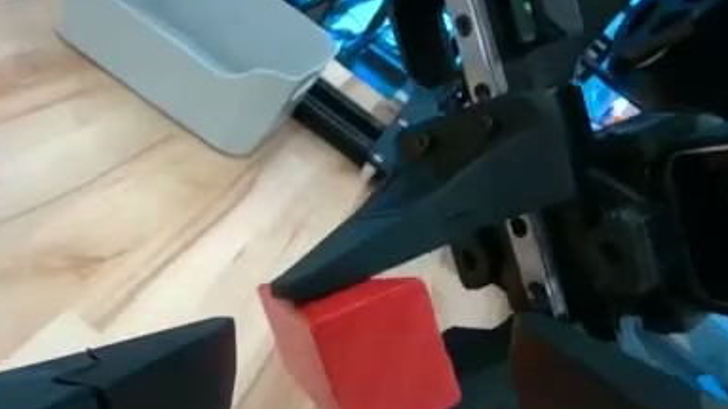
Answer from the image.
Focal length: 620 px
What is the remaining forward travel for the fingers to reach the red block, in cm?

Close to 1.5 cm.

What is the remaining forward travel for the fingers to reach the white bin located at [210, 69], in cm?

Close to 35.2 cm.

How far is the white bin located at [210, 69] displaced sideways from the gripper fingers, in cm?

8.6 cm left.

